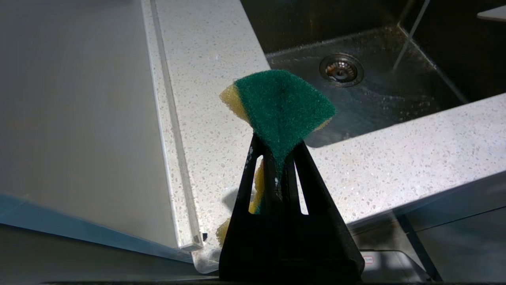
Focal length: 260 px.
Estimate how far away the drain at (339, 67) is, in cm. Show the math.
Physical size ≈ 11.8 cm
Edges: (323, 58), (361, 80)
Size in the image = √((361 - 323)² + (80 - 58)²) = 44 px
Distance = focal length × physical size / size in the image = 260 × 11.8 / 44 = 69.7 cm
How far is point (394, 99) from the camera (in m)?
0.64
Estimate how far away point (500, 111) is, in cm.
34.5
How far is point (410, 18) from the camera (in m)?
0.72
